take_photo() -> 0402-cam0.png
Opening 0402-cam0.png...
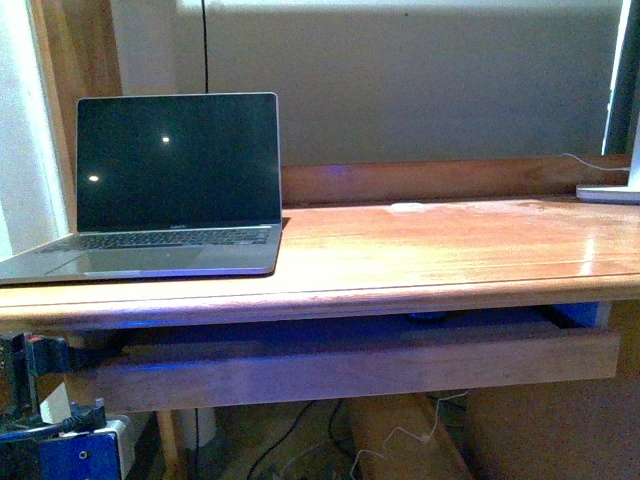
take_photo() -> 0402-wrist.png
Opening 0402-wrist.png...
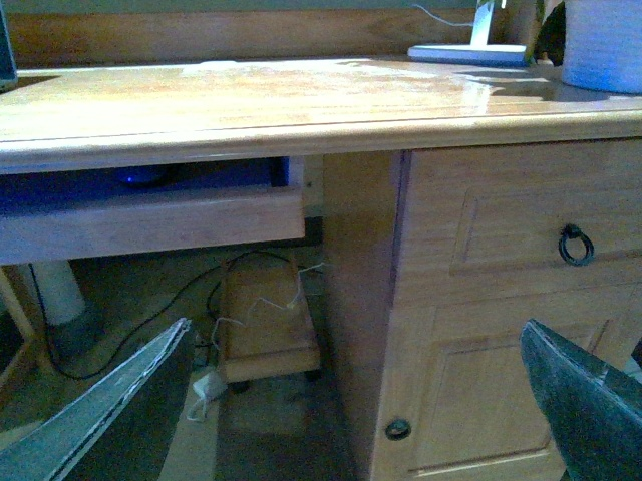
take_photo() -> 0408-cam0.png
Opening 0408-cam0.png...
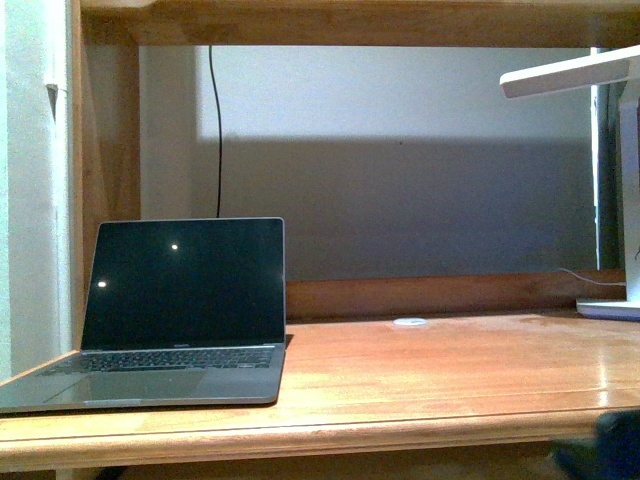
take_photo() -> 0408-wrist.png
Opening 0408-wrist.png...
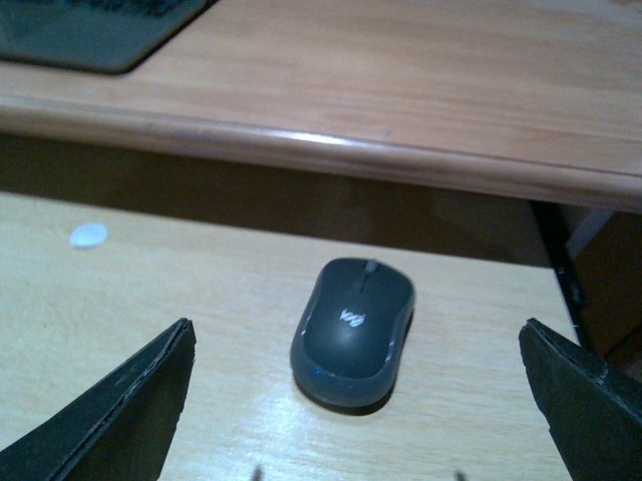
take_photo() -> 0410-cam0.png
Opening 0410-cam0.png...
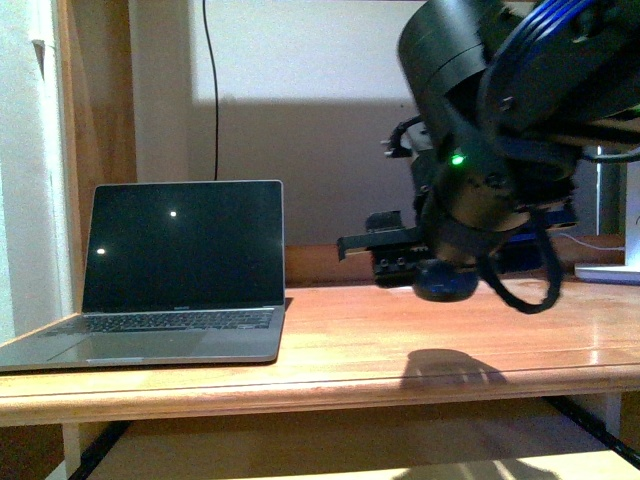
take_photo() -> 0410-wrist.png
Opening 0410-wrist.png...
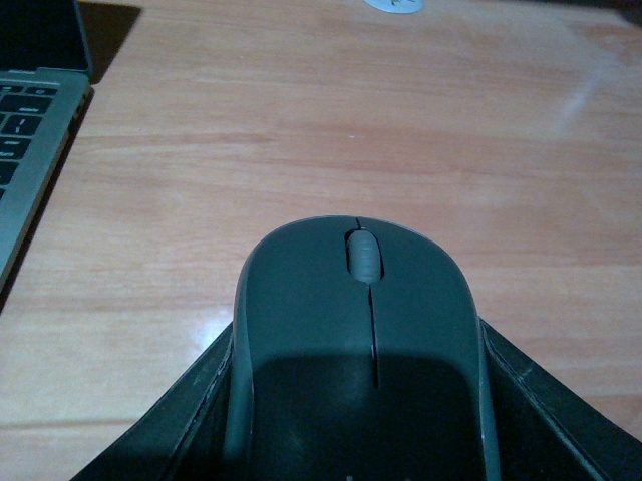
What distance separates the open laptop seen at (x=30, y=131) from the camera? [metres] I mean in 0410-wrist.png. About 0.220m
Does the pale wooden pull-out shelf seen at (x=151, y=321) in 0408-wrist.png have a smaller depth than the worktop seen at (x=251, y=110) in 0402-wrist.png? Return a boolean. True
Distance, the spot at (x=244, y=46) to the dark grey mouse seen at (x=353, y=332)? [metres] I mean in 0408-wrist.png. About 0.259m
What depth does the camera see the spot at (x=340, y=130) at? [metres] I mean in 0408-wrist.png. About 0.254m
